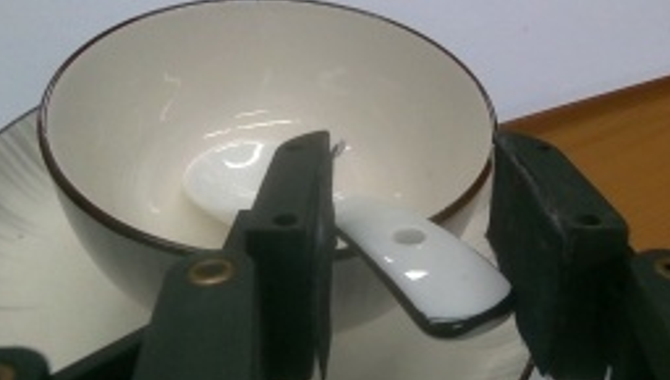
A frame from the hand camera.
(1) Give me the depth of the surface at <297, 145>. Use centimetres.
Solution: Estimated at 9.7 cm.
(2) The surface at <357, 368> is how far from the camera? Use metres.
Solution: The surface at <357, 368> sits about 0.162 m away.
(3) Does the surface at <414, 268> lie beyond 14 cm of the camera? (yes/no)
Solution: no
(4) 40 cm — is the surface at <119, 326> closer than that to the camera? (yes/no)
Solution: yes
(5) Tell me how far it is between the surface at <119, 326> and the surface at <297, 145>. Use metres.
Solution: Approximately 0.105 m.
